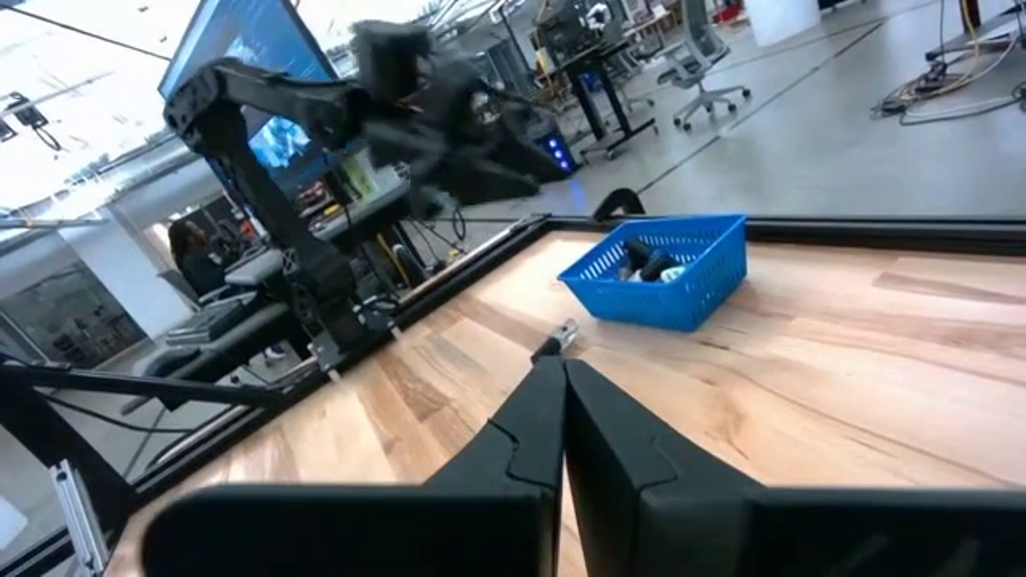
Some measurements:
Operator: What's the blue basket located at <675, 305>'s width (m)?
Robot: About 0.167 m across.
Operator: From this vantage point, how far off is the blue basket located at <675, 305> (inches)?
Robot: I'd say 16.8 in.
